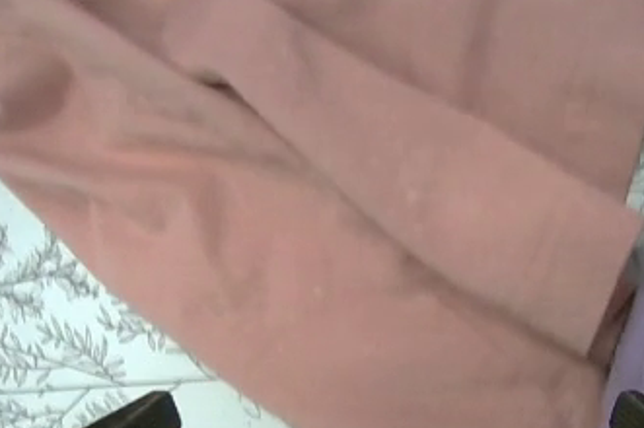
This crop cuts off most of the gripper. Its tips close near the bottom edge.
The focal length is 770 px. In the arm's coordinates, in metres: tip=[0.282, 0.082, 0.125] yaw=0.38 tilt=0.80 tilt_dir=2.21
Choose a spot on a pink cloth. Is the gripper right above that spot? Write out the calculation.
Pink cloth: at (318, 86)
Going straight down, the gripper lands at: (476, 337)
Offset right in the image ≈ -0.049 m
Offset up in the image ≈ 0.079 m
Image right, in the arm's axes = (cos(yaw), sin(yaw)) = (cos(0.38), sin(0.38)) = (0.929, 0.371)
Image up, in the arm's axes = (-sin(yaw), cos(yaw)) = (-0.371, 0.929)
Move = offset right × image right + offset up × image up = -0.049 × (0.929, 0.371) + 0.079 × (-0.371, 0.929) = (-0.075, 0.055) m
Target = tip + move = (0.282, 0.082) + (-0.075, 0.055) = (0.207, 0.137) m
Length of the move = √((-0.075)² + 0.055²) = 0.093 m
Lined up (within 0.02 m)? 0.093 ≥ 0.02, so no
